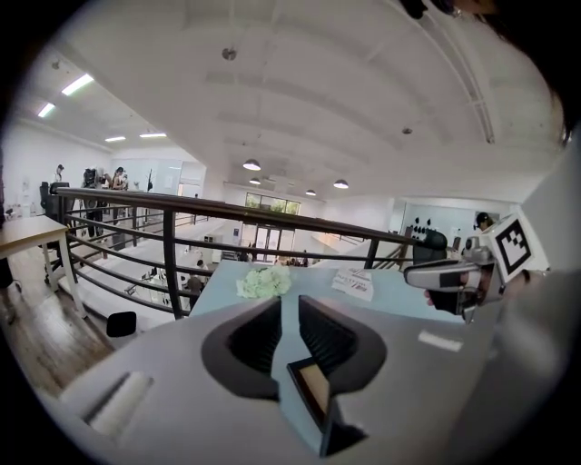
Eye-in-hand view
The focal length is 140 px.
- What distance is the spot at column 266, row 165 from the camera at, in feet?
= 19.7
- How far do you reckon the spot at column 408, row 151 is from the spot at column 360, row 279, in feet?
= 15.8
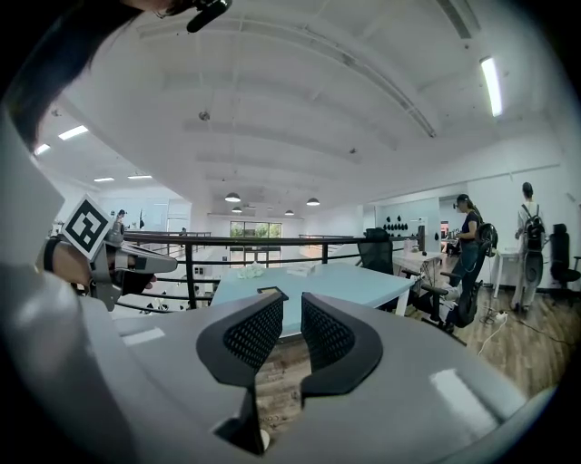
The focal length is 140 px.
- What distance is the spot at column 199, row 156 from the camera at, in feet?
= 12.5
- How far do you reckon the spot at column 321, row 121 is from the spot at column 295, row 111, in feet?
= 2.2
